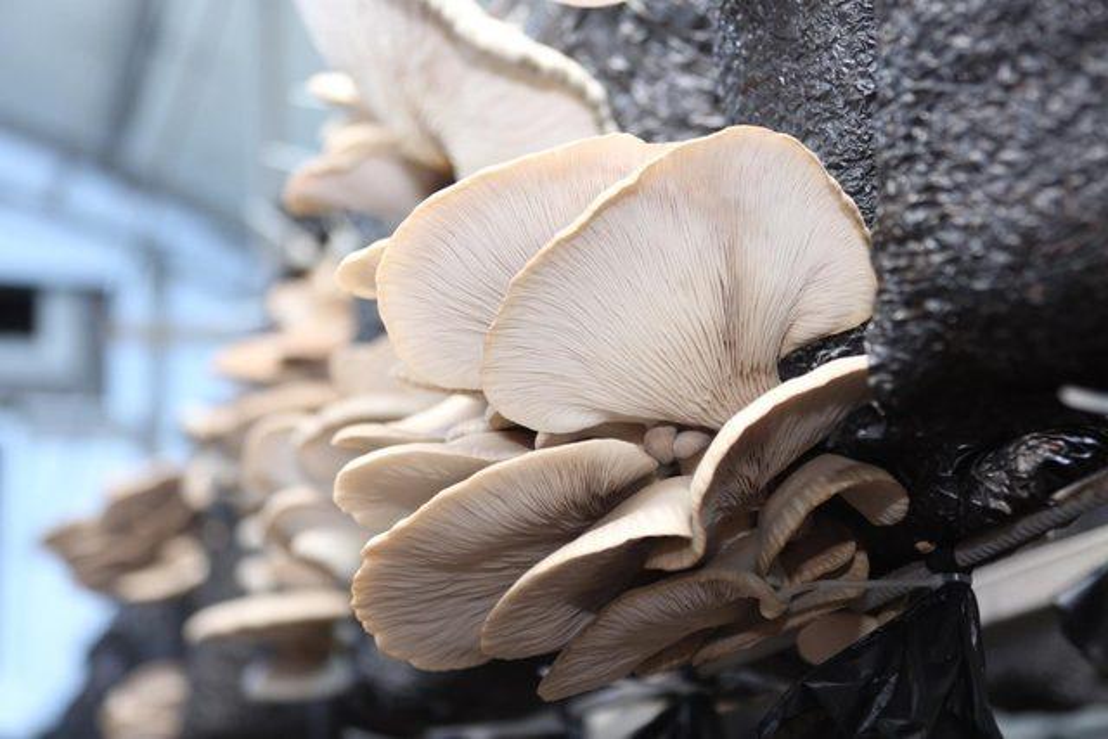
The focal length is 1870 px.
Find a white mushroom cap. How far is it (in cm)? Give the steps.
Location: (682, 289)
Endpoints: (489, 393), (849, 199)
Size in the image = √((849 - 489)² + (393 - 199)²) = 409 px
Actual size ≈ 10.5 cm
Distance = focal length × actual size / size in the image = 1870 × 10.5 / 409 = 48.0 cm
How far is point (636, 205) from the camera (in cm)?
45.8
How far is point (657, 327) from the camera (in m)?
0.48
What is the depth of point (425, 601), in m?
0.53
